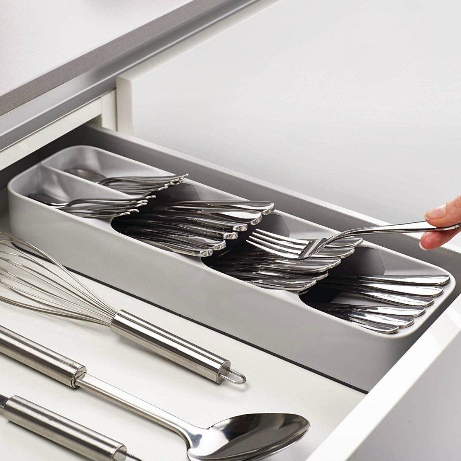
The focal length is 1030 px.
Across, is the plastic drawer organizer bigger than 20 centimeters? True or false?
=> False.
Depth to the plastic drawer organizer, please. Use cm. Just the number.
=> 81.6
